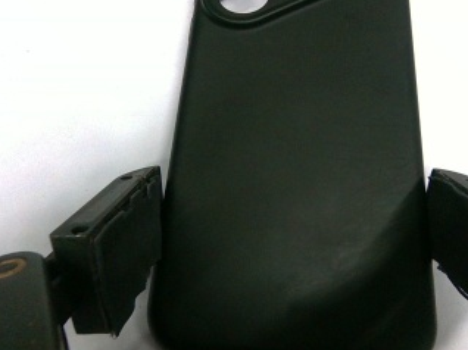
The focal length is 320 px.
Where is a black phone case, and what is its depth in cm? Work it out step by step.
Location: (292, 269)
Opposite edges: (169, 174), (423, 174)
Apparent size = 423 − 169 = 254 px
Actual size ≈ 7.0 cm
Distance from the camera = focal length × actual size / apparent size = 320 × 7.0 / 254 = 8.8 cm
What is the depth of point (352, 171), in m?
0.088
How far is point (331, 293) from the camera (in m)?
0.080
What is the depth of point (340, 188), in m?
0.087
